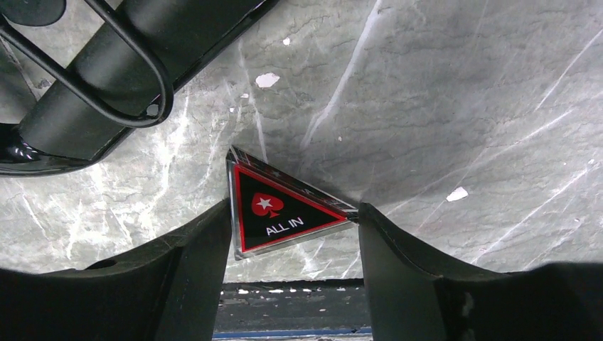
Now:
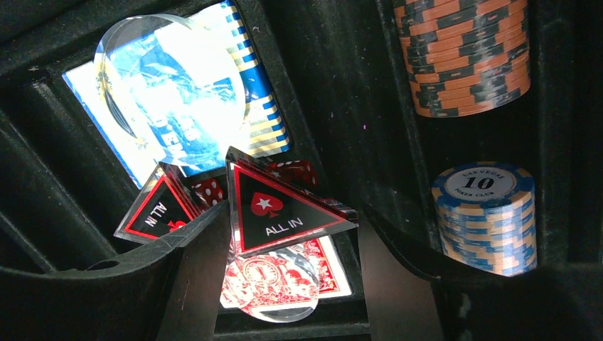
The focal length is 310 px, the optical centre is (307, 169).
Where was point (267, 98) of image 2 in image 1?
out of view
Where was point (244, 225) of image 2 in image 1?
moved
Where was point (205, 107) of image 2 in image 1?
out of view
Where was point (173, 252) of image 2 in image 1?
on the gripper
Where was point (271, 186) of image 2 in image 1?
moved
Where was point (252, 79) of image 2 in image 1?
out of view
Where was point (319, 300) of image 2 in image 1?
out of view
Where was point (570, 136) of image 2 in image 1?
out of view
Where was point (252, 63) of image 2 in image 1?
out of view
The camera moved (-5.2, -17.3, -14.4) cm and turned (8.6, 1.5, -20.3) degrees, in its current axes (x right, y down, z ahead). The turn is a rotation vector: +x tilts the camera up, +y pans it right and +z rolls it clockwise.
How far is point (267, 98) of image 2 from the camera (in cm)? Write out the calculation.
Match in image 1: out of view, so can't triangulate
Depth by eye ≈ 13.0 cm
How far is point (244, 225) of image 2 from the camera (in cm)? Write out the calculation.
Match in image 1: it moved, so can't triangulate
Depth by eye ≈ 14.5 cm
